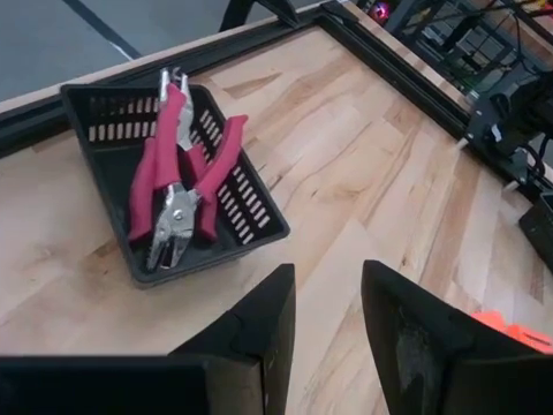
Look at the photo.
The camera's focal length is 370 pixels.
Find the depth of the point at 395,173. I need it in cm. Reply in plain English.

The distance from the camera to the point at 395,173 is 47.1 centimetres.

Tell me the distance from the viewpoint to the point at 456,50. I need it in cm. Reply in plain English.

From the lens, the point at 456,50 is about 276.2 centimetres away.

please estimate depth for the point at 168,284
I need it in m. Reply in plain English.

The point at 168,284 has a depth from the camera of 0.271 metres.

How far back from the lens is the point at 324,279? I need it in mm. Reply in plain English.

The distance between the lens and the point at 324,279 is 329 millimetres.

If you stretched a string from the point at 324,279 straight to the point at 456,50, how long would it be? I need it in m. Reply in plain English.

The actual distance between the point at 324,279 and the point at 456,50 is close to 3.049 metres.

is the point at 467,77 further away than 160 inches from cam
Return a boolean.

false

